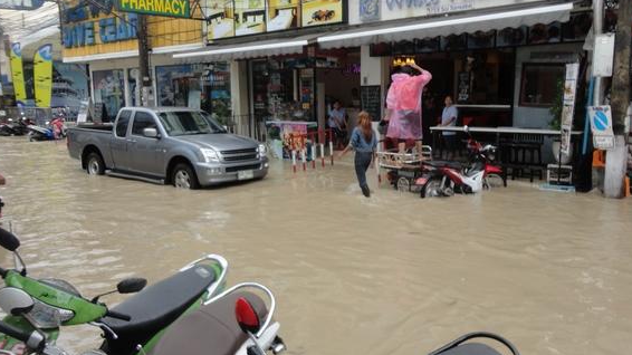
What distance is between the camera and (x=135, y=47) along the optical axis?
22710mm

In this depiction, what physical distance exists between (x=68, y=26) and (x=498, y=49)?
21.9m

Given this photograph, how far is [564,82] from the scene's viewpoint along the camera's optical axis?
10361mm

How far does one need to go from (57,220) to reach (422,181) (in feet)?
20.5

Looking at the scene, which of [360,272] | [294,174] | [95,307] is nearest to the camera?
[95,307]

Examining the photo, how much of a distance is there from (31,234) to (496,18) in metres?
8.87

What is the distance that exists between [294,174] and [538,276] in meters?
7.68

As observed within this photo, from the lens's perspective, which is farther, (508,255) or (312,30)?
(312,30)

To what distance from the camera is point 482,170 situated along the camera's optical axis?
10231 millimetres

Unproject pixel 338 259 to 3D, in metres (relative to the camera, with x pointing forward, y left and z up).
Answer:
(6.45, -0.27, -0.97)

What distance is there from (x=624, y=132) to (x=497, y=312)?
19.8 feet

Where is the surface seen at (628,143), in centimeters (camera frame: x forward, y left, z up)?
(959, -551, 60)

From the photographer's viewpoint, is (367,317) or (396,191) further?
(396,191)

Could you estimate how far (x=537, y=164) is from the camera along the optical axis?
459 inches

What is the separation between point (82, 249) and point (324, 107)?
39.1 feet

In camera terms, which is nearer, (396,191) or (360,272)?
(360,272)

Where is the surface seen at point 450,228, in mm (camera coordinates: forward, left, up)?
(7693, -1903, -719)

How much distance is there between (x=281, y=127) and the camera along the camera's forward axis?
1522 centimetres

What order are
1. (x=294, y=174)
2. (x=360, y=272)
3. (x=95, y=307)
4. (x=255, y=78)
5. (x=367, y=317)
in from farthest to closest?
(x=255, y=78) > (x=294, y=174) > (x=360, y=272) > (x=367, y=317) > (x=95, y=307)

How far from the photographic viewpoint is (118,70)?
84.3 feet

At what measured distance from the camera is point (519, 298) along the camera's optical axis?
5136 millimetres

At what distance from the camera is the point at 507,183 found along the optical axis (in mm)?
11023

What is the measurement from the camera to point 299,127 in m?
14.5
